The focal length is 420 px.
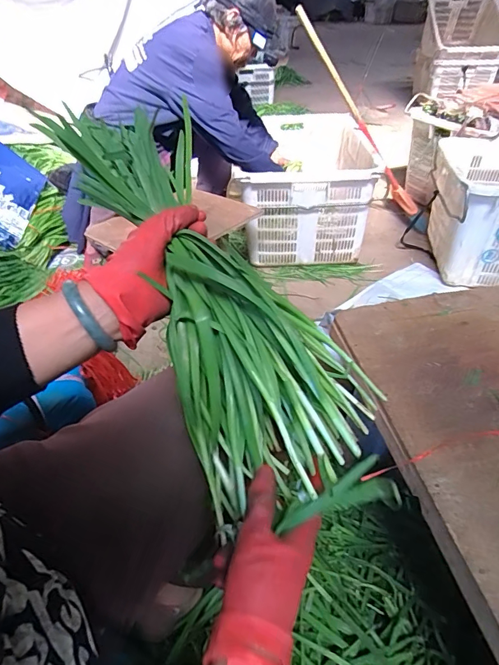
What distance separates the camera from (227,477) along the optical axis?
38.5cm

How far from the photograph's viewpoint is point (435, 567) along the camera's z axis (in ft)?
2.328

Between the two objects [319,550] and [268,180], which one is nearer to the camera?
[319,550]

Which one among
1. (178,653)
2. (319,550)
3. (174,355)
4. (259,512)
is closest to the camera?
(259,512)

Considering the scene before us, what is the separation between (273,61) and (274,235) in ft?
1.725

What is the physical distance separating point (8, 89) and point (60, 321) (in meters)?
2.075

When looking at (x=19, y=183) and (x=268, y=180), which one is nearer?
(x=268, y=180)

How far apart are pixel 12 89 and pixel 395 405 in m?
2.128

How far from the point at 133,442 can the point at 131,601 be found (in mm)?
143

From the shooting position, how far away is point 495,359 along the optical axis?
622mm

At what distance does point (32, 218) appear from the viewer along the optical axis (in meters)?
1.534

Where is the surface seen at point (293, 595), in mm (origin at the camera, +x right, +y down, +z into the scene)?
(32, 189, 302)

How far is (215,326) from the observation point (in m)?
0.370

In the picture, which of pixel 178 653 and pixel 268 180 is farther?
pixel 268 180

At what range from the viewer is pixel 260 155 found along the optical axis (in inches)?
51.54

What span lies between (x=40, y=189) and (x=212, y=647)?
169.3cm

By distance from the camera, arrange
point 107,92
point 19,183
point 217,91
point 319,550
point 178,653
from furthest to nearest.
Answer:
point 19,183 → point 107,92 → point 217,91 → point 319,550 → point 178,653

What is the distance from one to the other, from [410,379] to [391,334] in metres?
0.103

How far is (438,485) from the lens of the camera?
1.572ft

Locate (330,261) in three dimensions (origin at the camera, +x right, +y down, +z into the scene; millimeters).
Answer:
(291, -257, 1506)

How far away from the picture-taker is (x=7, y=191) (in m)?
1.518

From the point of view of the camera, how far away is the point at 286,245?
145.2 centimetres

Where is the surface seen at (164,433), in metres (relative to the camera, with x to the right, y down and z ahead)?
(-0.086, 0.102, 0.426)
